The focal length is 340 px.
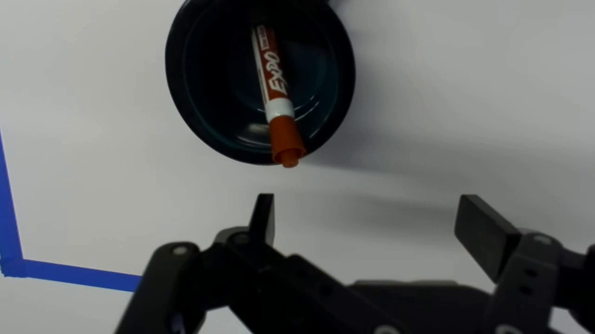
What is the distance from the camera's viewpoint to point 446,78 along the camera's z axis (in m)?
0.27

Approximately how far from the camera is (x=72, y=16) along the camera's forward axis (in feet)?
0.86

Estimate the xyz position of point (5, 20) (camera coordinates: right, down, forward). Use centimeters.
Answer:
(-22.7, -11.5, 26.4)

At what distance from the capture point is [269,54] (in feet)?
0.69

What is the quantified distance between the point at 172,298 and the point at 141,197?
0.856ft

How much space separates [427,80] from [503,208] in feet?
0.47

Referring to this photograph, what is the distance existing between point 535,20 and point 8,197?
47.8 cm

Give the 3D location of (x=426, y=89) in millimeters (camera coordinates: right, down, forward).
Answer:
(102, -64, 274)

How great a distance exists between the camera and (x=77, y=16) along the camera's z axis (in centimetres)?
26.1

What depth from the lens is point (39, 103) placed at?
0.29m

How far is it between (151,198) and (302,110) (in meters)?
0.17

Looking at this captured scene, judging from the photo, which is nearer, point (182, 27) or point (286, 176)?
point (182, 27)

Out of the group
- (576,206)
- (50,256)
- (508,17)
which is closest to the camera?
(508,17)

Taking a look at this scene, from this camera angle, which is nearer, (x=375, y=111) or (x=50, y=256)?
(x=375, y=111)

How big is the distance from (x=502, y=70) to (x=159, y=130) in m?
0.28

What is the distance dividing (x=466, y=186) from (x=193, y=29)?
258mm

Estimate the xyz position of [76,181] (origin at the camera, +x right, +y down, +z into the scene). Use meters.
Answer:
(-0.207, 0.012, 0.317)

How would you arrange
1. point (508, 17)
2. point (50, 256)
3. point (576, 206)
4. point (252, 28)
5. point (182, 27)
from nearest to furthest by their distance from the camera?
point (182, 27)
point (252, 28)
point (508, 17)
point (576, 206)
point (50, 256)

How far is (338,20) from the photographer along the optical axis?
172mm

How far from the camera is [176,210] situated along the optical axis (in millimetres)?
326

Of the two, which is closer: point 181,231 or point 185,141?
point 185,141

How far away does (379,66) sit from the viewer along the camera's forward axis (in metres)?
0.27

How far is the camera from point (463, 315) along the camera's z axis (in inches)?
3.33
